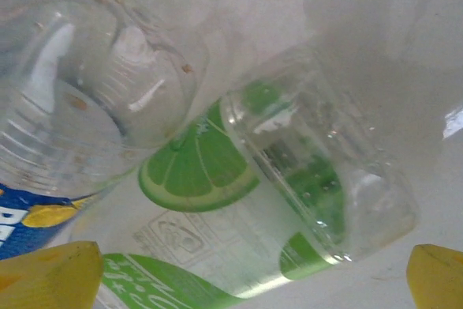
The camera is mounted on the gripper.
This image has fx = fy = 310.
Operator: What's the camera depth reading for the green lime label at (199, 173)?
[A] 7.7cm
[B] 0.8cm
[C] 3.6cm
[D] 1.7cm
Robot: A
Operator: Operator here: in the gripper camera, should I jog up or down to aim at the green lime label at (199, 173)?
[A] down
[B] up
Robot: B
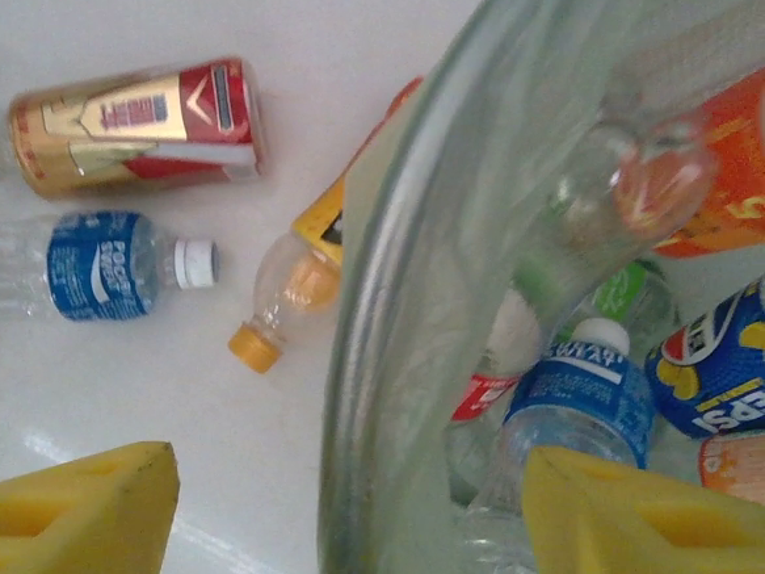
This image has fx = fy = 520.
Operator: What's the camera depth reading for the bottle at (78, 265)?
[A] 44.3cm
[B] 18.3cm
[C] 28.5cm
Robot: C
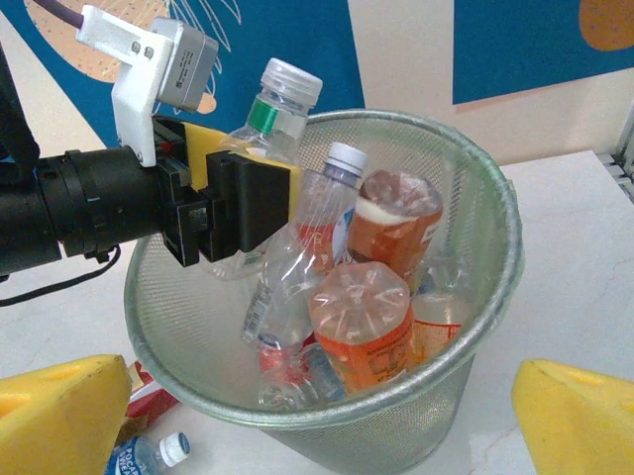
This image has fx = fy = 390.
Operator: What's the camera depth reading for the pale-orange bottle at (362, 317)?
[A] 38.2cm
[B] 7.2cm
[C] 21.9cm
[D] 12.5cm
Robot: C
